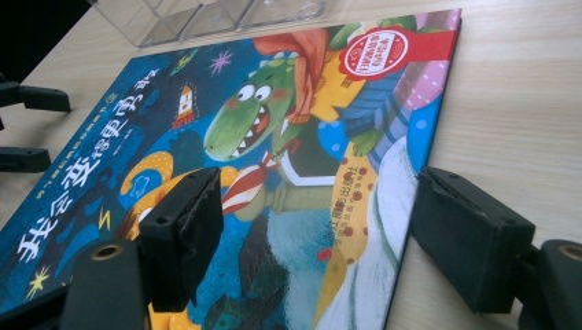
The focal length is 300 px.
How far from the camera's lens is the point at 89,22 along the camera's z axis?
492 millimetres

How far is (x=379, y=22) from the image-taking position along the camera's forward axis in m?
0.170

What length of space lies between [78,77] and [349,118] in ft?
1.249

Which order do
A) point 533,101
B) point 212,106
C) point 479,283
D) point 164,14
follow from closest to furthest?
point 479,283, point 533,101, point 212,106, point 164,14

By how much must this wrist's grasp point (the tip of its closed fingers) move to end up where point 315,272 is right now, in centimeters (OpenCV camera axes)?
(0.1, 3.3, 0.3)

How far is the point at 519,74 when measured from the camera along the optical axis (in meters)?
0.121

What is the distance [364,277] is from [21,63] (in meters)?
1.346

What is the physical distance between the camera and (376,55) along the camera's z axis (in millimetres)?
158

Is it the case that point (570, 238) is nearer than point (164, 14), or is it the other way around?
point (570, 238)

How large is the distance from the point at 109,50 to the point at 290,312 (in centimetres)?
39.9

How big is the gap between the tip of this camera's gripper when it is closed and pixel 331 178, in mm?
24

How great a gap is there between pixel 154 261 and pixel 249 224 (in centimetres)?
6.8

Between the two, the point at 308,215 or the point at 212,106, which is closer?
the point at 308,215

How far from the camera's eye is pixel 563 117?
0.106 metres

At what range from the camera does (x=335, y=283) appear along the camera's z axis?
11.1cm

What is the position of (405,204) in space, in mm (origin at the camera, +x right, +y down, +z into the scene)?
(42, 14, 108)

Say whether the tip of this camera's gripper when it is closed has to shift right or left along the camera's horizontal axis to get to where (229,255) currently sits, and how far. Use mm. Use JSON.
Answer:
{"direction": "left", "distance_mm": 35}

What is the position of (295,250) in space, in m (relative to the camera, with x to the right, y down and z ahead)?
(0.003, 0.035, 0.124)

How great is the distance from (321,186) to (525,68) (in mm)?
97

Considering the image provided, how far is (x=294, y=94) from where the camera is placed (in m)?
0.172

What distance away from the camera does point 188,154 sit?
0.614 ft

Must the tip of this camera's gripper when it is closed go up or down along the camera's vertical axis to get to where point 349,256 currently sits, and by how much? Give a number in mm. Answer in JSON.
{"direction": "down", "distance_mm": 26}

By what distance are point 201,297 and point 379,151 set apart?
0.099 m

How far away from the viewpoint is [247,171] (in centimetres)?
15.8

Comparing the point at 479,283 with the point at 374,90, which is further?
the point at 374,90

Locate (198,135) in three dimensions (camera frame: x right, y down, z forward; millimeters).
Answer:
(-59, -20, 193)

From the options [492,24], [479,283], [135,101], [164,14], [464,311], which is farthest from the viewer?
[164,14]
